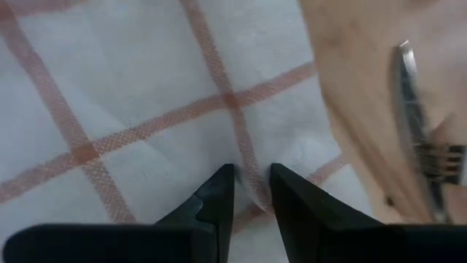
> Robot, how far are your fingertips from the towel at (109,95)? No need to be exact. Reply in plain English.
3in in a straight line.
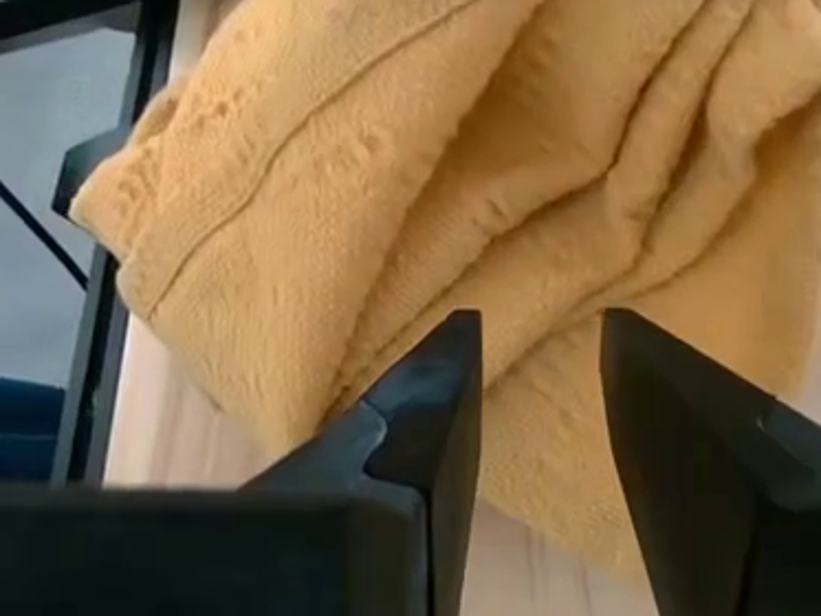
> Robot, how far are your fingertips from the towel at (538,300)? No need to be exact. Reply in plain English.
2in in a straight line.
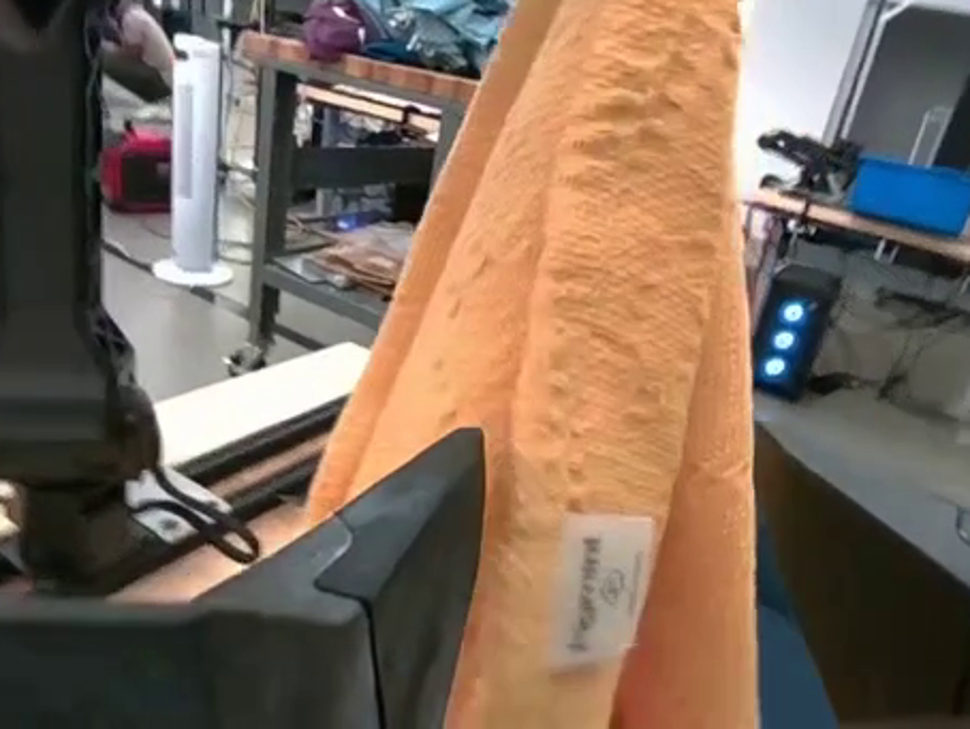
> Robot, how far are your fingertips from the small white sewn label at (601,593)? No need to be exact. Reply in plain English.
1in in a straight line.
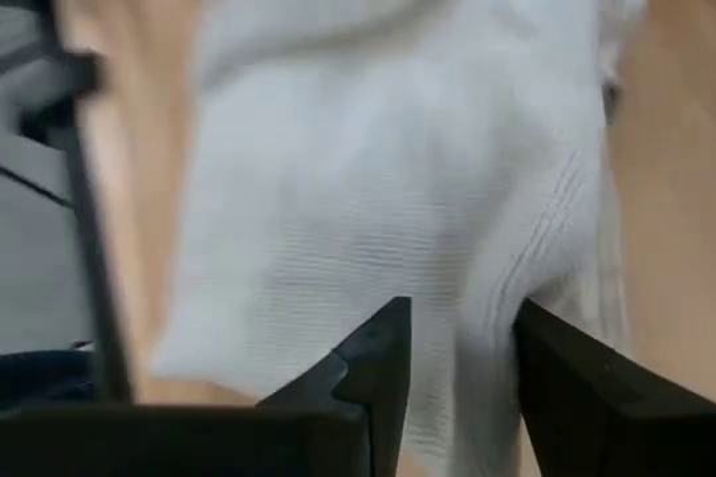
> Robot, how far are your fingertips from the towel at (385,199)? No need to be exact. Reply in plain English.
2in in a straight line.
